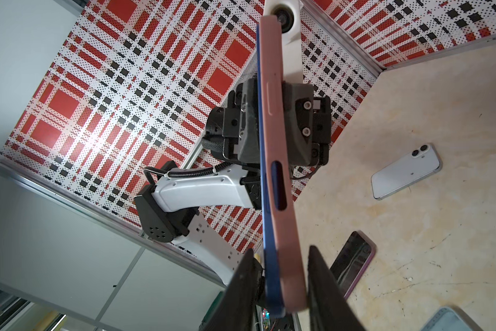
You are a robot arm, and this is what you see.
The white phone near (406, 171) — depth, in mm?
Around 432 mm
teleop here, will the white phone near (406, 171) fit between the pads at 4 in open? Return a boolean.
True
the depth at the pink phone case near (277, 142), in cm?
Around 9.3 cm
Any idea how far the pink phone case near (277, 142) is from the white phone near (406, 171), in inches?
Around 17.2 in
